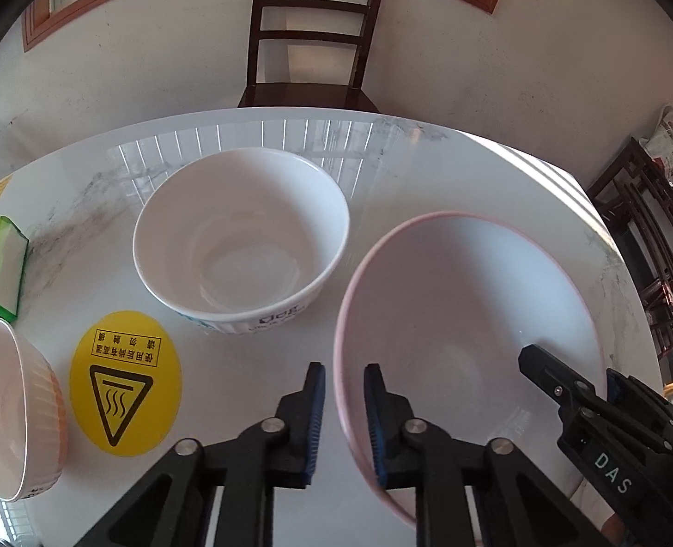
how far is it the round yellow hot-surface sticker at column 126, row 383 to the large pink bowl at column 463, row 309 21.8 cm.
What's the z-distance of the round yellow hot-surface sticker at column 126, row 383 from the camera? 13.4 cm.
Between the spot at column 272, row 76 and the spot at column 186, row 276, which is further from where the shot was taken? The spot at column 272, row 76.
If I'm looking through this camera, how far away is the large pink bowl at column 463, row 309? 15.7 cm.
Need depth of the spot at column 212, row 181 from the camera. 16.1 cm.
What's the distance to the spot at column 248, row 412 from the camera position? 14.1 cm.
